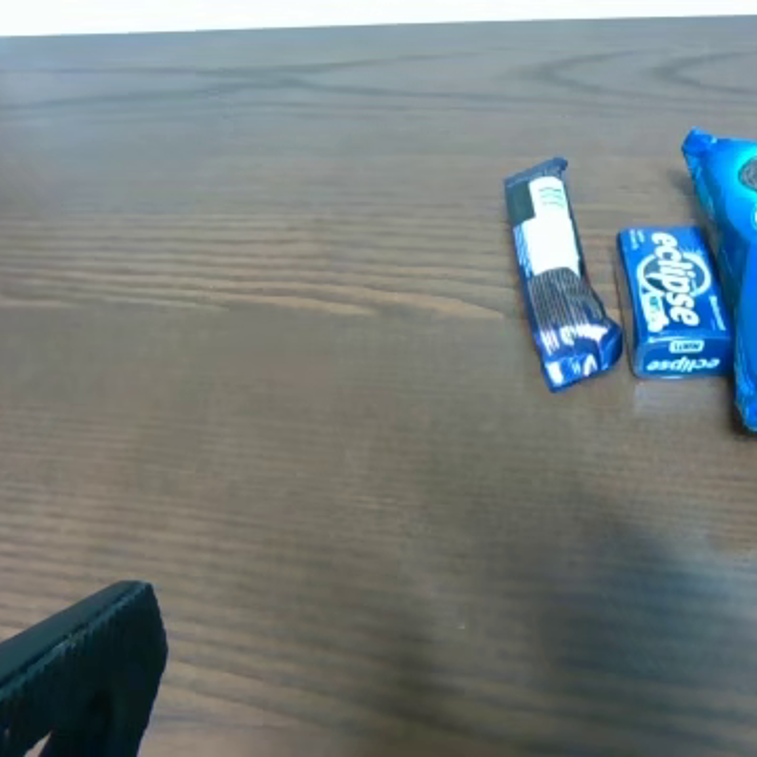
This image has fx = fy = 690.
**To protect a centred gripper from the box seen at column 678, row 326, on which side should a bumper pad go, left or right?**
Right

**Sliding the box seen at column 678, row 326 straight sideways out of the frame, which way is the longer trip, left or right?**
Left

